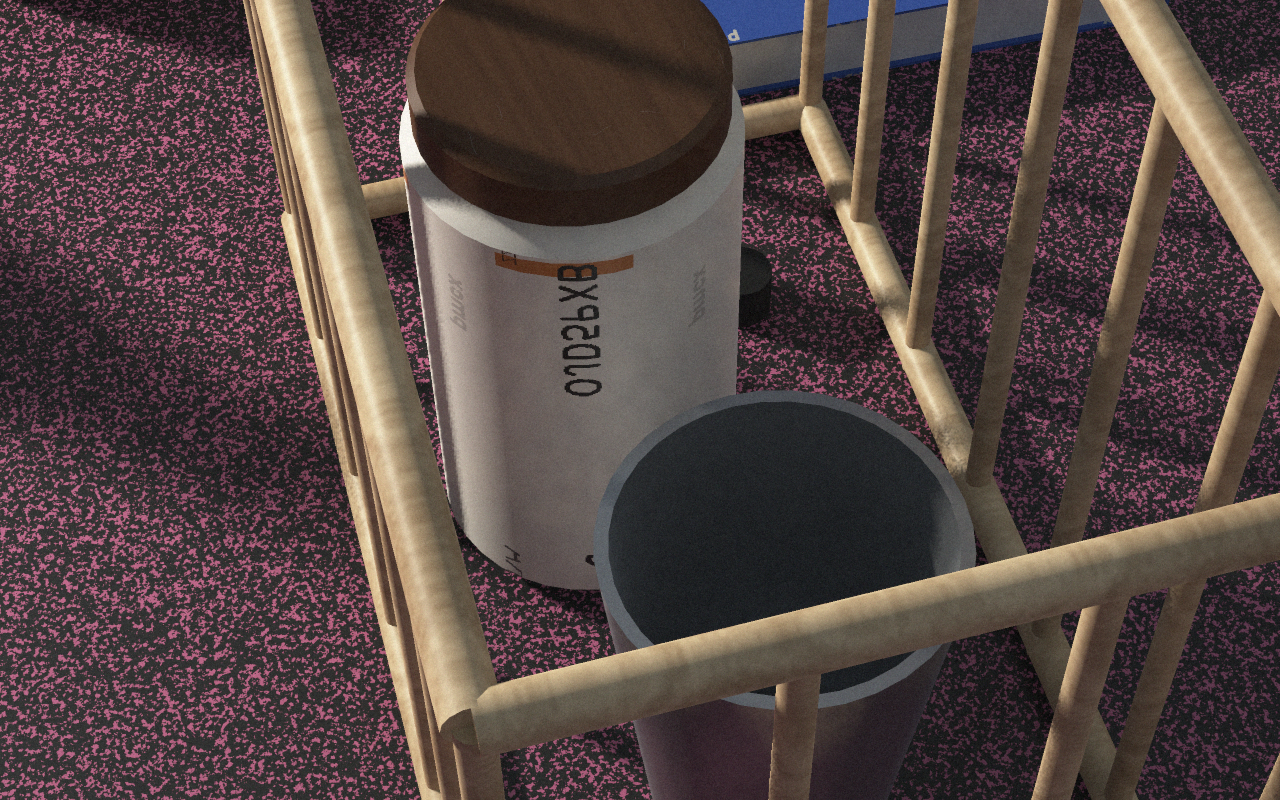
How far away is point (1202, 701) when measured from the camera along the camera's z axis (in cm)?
56.7

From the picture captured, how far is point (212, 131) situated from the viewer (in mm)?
685

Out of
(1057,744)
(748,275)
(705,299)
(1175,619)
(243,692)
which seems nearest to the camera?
(1057,744)

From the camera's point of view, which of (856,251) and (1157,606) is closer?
(1157,606)

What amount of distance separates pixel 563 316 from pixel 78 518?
17.6 cm

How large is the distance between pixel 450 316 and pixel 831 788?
132 mm

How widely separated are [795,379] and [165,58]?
0.223 metres

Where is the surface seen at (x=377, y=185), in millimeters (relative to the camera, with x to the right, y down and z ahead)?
(-74, -61, 656)

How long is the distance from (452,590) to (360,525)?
244 millimetres

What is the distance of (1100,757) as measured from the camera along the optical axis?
54.5 centimetres

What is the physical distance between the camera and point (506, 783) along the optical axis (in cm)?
55.6

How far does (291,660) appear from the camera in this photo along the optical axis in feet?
1.892

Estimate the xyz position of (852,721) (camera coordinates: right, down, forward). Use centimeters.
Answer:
(4.1, 6.3, 45.4)

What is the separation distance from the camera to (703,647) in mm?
342

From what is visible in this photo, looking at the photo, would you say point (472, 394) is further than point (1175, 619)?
Yes

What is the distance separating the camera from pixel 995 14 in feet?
2.274

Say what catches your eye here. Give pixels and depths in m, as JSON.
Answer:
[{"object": "jar", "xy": [569, 251], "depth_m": 0.479}]

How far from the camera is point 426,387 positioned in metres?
0.627
